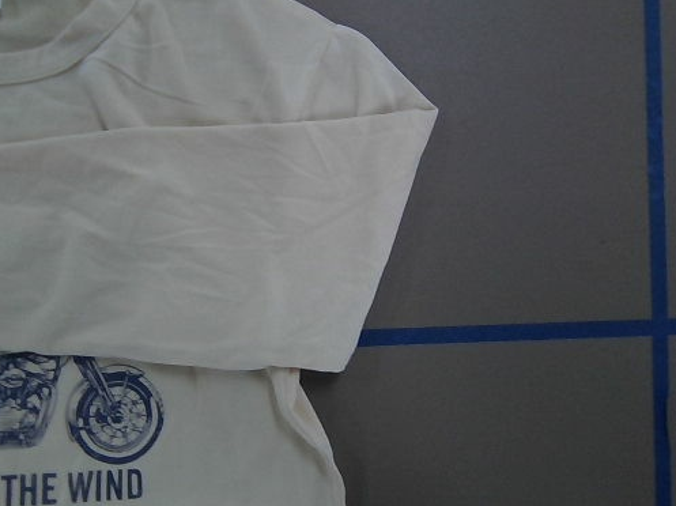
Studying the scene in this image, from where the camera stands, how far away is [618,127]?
15.02 inches

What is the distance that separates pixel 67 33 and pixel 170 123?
7.6cm

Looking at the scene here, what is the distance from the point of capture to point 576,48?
15.01 inches

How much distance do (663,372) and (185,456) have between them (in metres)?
0.284

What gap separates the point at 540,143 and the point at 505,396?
15.1 cm

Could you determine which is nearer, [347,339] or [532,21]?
[347,339]

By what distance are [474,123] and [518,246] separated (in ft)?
0.255

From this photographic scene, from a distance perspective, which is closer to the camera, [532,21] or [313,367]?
[313,367]

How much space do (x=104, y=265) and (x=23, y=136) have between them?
0.087 m

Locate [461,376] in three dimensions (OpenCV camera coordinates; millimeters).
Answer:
(72, 72, 366)

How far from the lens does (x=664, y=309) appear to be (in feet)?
1.243

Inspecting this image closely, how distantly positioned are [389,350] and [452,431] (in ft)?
0.198

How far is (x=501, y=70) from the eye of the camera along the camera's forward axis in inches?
14.84

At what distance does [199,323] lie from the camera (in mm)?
340

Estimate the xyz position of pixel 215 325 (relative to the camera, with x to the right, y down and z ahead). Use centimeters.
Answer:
(-6.7, 4.0, 34.0)

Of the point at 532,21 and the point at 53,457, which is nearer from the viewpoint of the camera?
the point at 53,457

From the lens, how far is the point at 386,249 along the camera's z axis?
13.86 inches

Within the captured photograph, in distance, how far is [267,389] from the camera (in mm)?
352

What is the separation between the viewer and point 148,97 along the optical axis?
35.6 centimetres

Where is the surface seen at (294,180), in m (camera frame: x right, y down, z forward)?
(-0.025, -0.041, 0.354)

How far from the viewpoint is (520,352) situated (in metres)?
0.370
